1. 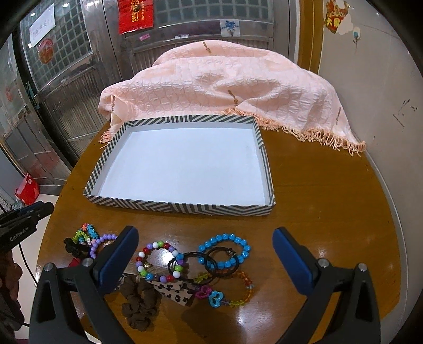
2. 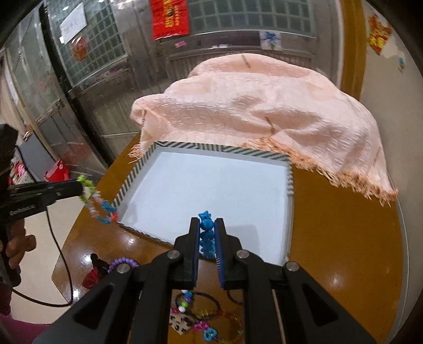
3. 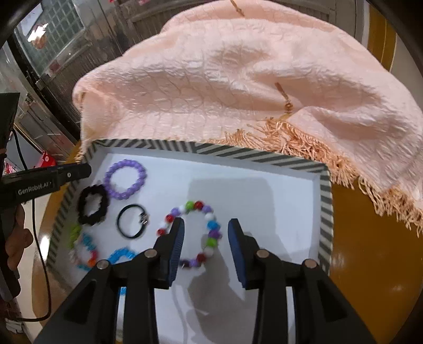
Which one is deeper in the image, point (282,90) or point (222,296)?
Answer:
point (282,90)
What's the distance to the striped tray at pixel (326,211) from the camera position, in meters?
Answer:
0.118 metres
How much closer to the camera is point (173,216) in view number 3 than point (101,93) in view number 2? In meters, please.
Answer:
0.601 metres
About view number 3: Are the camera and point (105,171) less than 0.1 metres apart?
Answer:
no
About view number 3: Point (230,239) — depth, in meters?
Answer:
0.107 metres
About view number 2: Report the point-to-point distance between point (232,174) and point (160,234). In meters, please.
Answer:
0.185 metres
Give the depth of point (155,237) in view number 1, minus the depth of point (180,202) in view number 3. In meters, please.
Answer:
0.048 metres
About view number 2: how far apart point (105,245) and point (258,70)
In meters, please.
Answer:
0.654 metres
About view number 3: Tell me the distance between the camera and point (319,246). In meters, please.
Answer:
0.114 metres
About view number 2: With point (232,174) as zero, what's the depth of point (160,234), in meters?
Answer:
-0.059 metres
